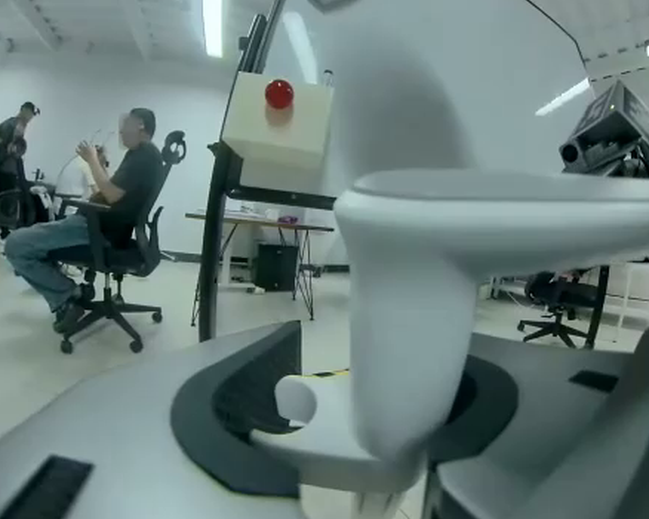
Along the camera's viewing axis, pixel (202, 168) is 2.6 m out.
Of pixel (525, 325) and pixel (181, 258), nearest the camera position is pixel (525, 325).
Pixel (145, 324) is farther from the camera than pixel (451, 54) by 1.0 m.
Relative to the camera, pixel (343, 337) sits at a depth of 1.6 m.
